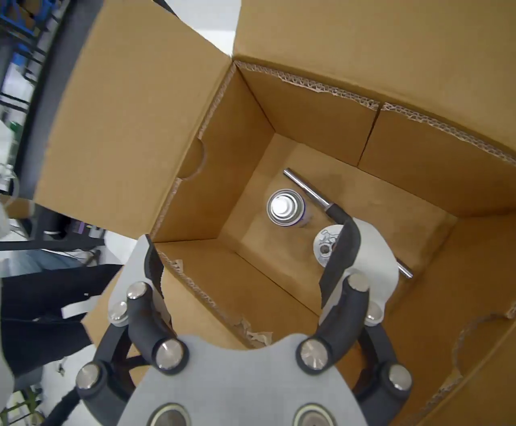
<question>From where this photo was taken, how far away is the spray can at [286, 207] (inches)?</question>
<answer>From the lens, the spray can at [286, 207] is about 8.5 inches away.</answer>
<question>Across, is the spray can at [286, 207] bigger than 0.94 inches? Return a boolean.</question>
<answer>true</answer>
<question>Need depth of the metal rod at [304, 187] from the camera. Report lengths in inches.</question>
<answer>In camera coordinates, the metal rod at [304, 187] has a depth of 11.8 inches.</answer>
